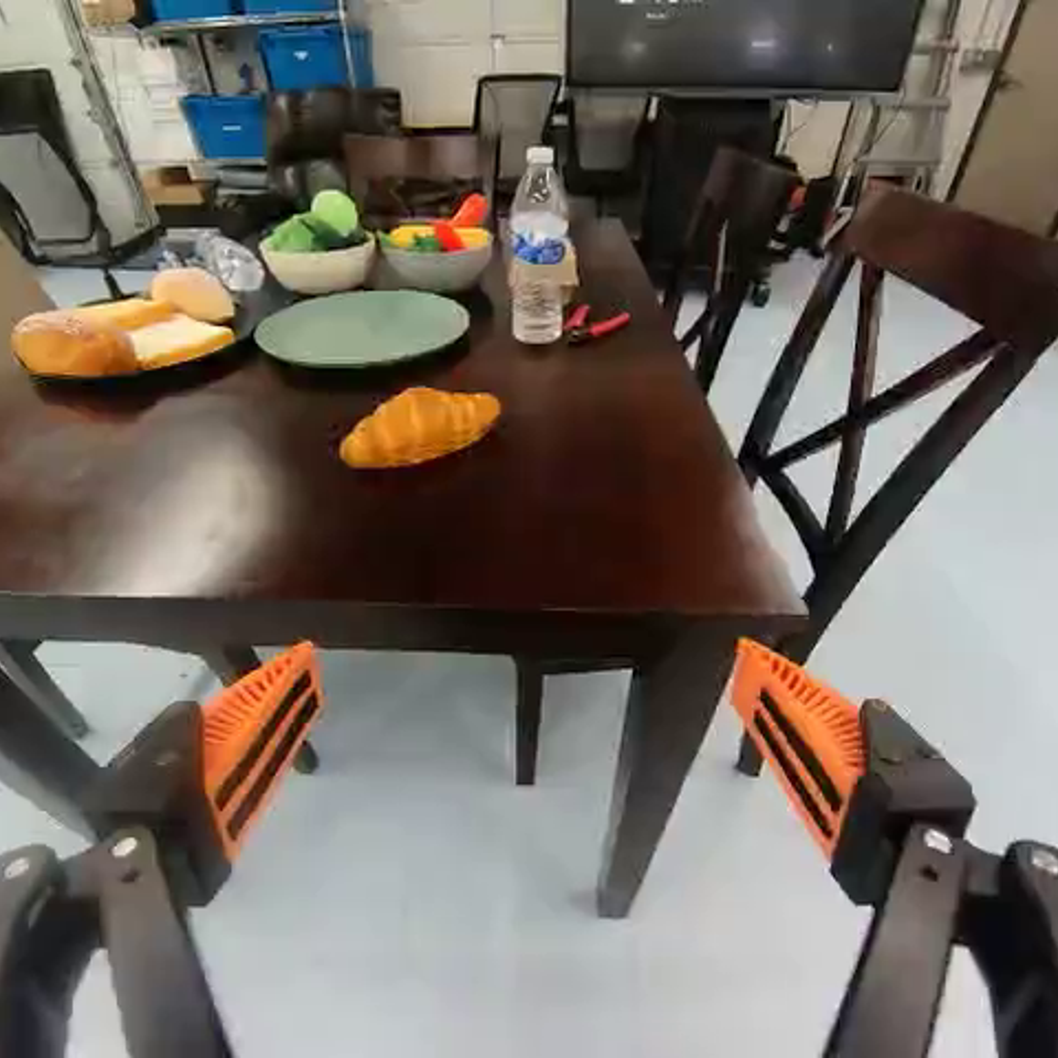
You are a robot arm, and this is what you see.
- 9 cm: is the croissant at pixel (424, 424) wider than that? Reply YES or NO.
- NO
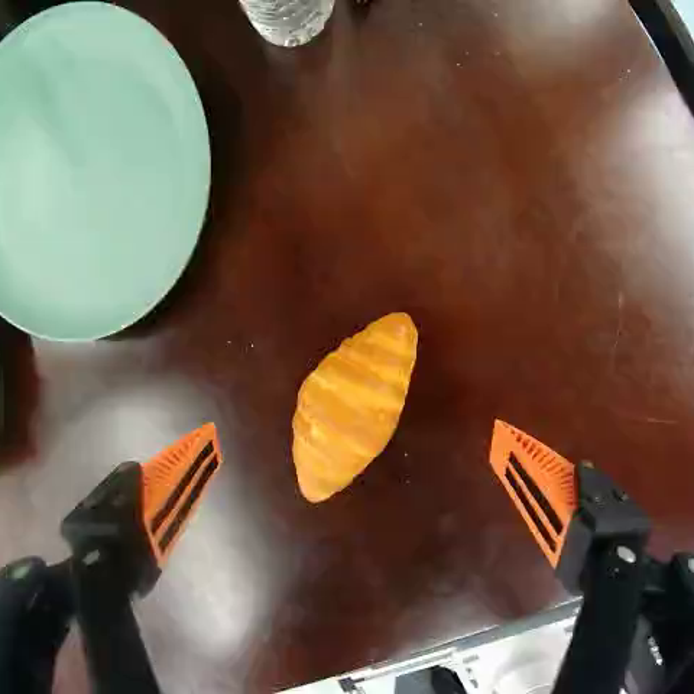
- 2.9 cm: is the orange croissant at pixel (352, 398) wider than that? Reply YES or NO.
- YES
